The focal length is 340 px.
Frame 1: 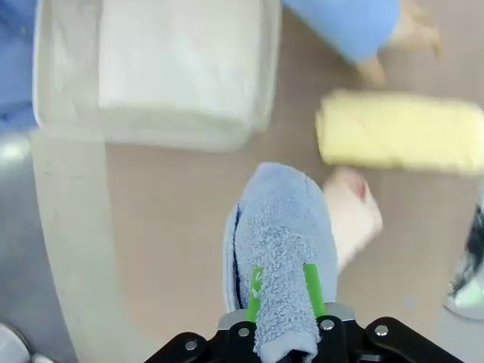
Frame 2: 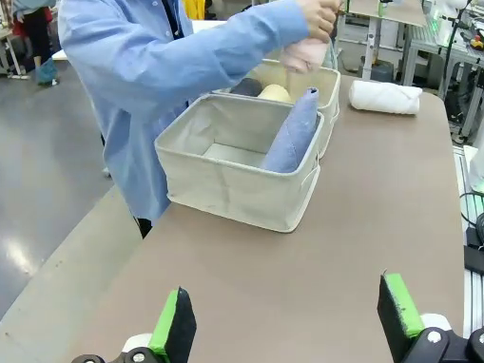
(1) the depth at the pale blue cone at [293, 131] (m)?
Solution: 0.624 m
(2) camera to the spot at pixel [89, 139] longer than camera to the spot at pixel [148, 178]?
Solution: Yep
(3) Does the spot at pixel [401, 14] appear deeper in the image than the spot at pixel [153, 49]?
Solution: Yep
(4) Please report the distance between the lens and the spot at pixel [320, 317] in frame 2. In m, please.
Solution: 0.498 m
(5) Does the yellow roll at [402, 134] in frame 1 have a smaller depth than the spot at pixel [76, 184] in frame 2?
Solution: Yep
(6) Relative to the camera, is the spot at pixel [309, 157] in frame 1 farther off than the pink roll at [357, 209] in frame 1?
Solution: Yep
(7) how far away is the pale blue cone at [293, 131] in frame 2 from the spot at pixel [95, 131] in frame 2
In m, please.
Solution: 2.415 m
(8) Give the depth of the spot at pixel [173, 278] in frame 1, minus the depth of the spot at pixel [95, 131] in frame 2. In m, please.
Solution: -2.056 m
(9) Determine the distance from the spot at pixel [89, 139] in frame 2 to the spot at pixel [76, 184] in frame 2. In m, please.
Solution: 0.543 m
